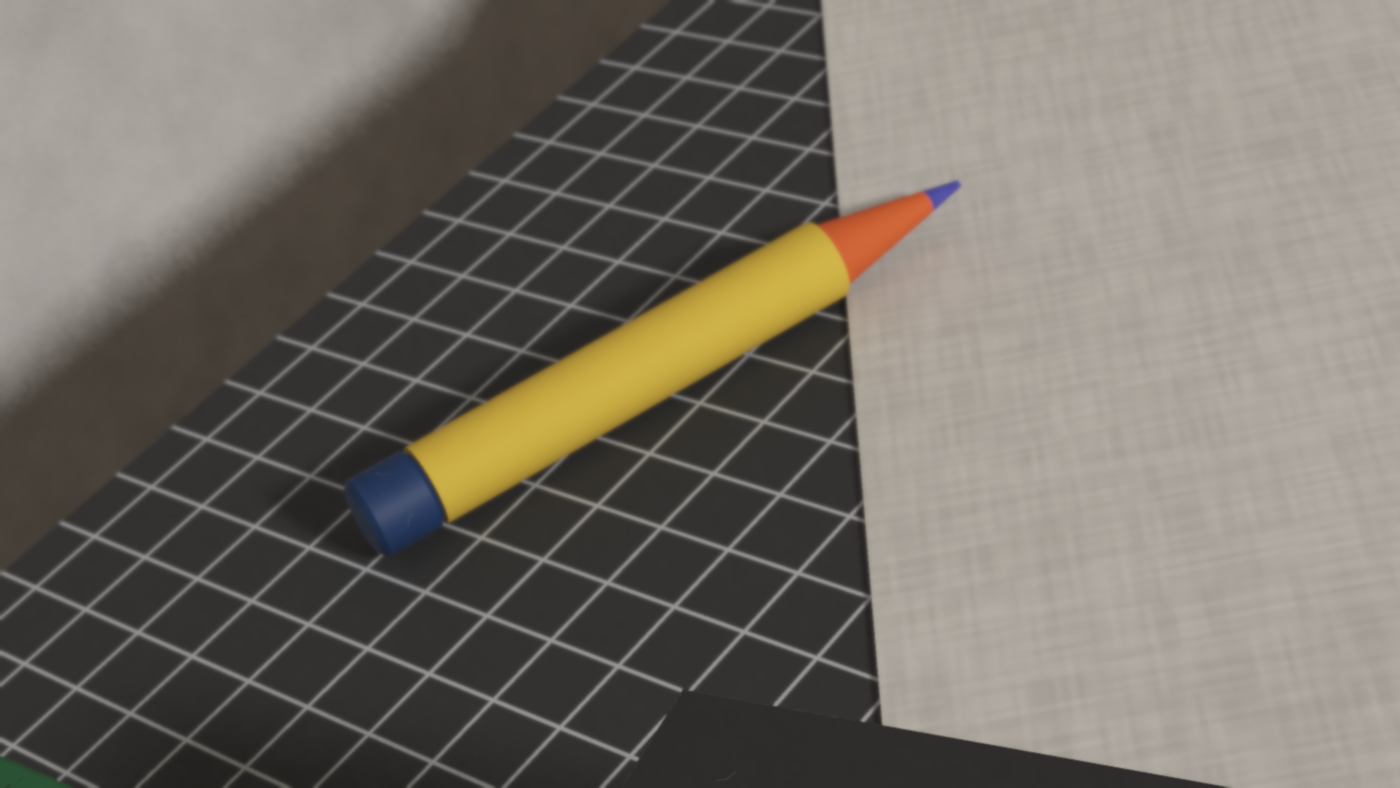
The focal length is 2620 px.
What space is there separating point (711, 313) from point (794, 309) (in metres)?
0.014

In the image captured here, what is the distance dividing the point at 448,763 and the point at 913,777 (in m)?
0.123

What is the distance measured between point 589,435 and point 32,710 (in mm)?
90

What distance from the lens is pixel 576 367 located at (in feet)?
1.274

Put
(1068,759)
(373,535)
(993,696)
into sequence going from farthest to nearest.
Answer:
1. (373,535)
2. (993,696)
3. (1068,759)

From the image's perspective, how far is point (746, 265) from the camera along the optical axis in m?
0.398

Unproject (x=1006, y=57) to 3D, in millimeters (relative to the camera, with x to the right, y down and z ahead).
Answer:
(53, -58, 451)

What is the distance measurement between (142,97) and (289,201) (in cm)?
5.6

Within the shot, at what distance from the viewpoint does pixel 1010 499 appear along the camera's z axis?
14.17 inches

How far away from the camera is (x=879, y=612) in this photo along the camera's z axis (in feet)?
1.144

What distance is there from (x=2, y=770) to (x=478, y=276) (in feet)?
0.496

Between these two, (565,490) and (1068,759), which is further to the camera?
(565,490)

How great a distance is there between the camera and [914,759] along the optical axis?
0.240 m

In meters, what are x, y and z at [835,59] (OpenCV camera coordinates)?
(0.024, -0.059, 0.465)

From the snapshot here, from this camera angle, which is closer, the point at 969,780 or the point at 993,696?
the point at 969,780

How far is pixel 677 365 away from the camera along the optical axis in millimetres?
391

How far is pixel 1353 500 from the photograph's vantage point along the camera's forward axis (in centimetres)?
34.2

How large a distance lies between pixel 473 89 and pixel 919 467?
0.360 m

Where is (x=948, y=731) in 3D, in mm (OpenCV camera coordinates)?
(31, 42, 328)

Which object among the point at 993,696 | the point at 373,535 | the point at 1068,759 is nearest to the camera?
the point at 1068,759

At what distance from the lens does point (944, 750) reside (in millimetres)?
240

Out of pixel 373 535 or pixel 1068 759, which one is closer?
pixel 1068 759

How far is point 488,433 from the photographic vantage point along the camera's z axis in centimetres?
38.3
